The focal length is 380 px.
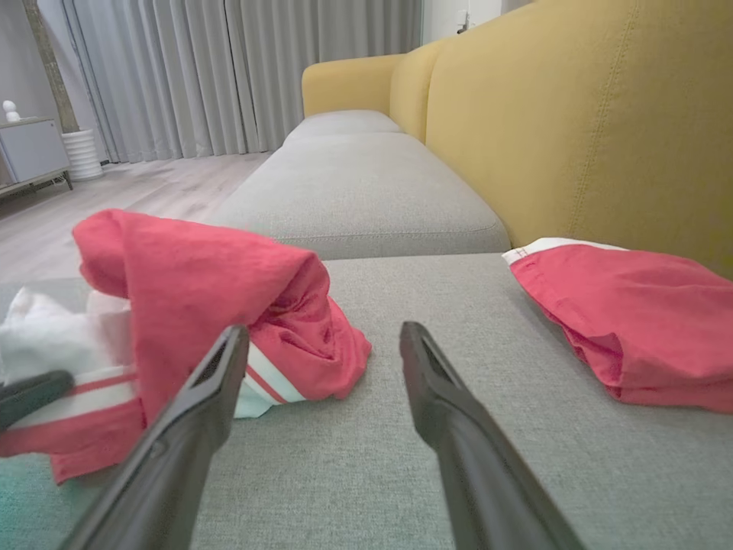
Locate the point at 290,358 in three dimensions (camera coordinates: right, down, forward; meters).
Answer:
(-0.042, 0.046, 0.203)

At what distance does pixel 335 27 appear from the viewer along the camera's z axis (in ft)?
10.666

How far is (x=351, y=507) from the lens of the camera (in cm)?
16.8

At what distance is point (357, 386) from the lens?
0.771 feet

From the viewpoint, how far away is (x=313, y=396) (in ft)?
0.693

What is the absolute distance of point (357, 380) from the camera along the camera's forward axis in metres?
0.240

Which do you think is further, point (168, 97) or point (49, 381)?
point (168, 97)

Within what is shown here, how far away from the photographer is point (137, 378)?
0.167 m

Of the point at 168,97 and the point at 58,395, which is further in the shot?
the point at 168,97

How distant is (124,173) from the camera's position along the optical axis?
9.988 ft

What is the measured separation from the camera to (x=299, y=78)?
3376mm

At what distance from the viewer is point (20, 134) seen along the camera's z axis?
6.998 ft

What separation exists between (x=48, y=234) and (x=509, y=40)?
2116 millimetres

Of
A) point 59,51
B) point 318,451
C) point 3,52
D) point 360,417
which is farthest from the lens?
point 59,51

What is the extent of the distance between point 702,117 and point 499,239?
27.8 centimetres

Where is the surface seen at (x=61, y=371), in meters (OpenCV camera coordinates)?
(-0.135, 0.042, 0.147)

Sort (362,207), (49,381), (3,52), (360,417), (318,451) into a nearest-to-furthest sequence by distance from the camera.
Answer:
(49,381) → (318,451) → (360,417) → (362,207) → (3,52)

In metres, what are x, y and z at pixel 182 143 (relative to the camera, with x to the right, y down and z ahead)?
(-1.761, -1.258, 3.502)

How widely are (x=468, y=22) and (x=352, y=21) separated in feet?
5.270

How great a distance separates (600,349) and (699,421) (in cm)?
6.3

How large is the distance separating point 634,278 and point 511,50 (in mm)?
631

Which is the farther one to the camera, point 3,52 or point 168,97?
point 168,97

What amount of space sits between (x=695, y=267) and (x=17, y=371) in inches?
17.43
